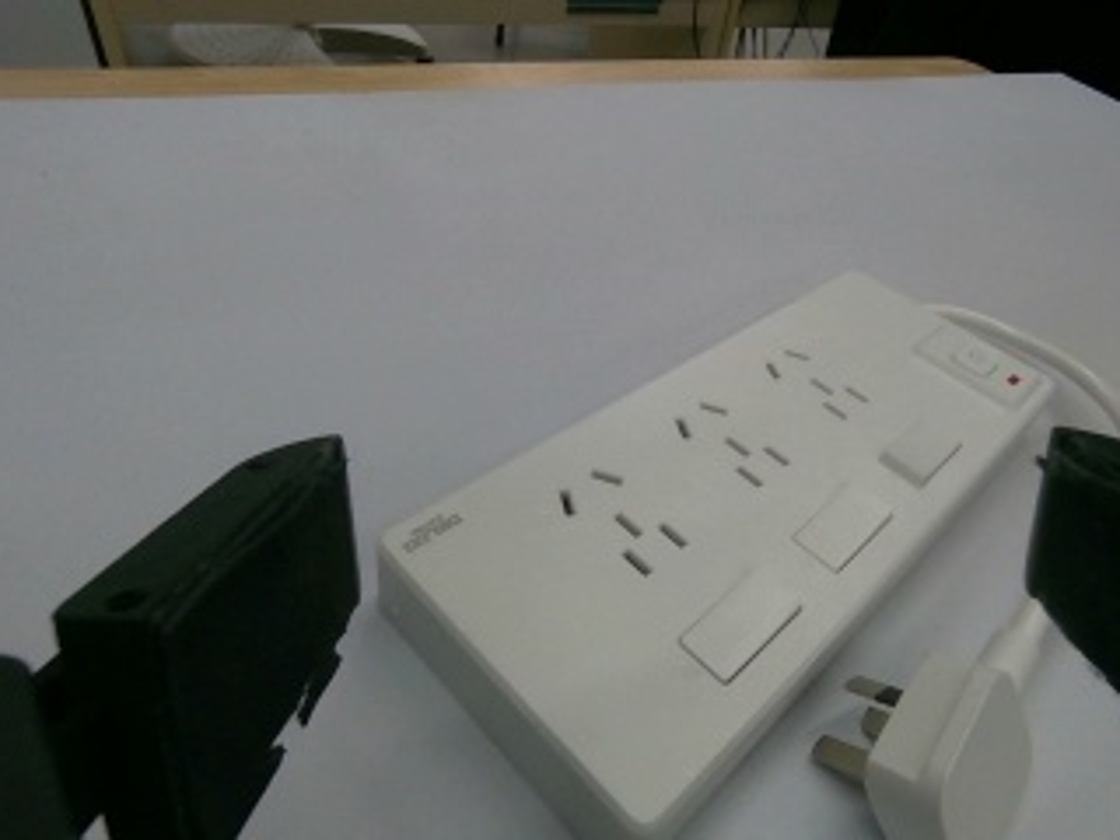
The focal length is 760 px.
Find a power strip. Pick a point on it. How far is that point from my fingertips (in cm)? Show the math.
Where the fingertips would meet: pixel (677, 470), depth ≈ 11.4 cm
Power strip: pixel (635, 586), depth ≈ 17.2 cm
Forward = object depth − fingertip depth = 17.2 − 11.4 = 5.8 cm
Right of the fingertips ≈ -0.5 cm
Down from the fingertips ≈ 3.0 cm
Straight-line distance = √(forward² + right² + down²) = √(5.8² + (-0.5)² + 3.0²) = 6.5 cm
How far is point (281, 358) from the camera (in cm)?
24.7
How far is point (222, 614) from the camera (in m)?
0.065
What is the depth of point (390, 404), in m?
0.239
